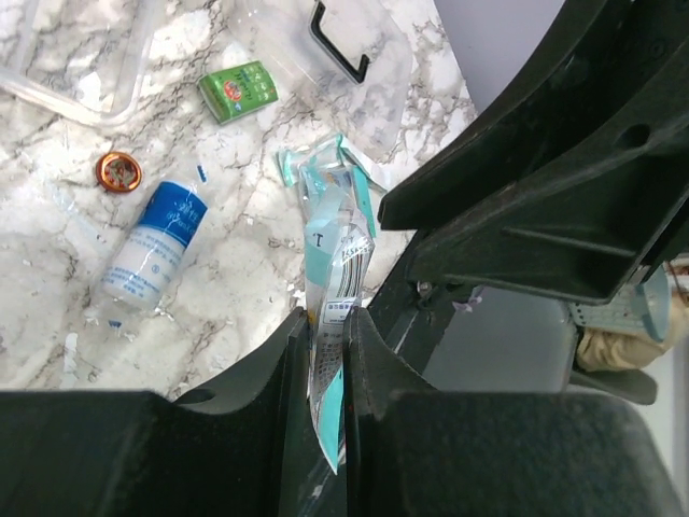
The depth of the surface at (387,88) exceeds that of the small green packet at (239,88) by 18.4cm.
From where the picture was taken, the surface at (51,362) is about 23.4cm away.
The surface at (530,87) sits 15.9cm from the camera.
